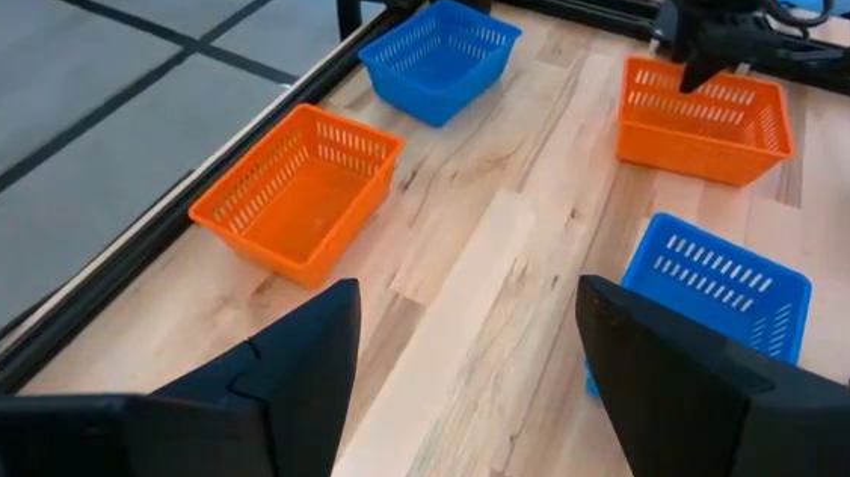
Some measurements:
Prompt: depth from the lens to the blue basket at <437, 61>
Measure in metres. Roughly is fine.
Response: Approximately 0.60 metres.

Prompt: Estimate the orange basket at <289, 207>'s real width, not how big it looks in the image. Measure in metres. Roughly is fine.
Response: Approximately 0.12 metres.

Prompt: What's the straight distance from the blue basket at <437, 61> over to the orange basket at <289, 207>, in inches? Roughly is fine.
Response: Approximately 11 inches.

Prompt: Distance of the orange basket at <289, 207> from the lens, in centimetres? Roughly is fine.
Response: Approximately 45 centimetres.

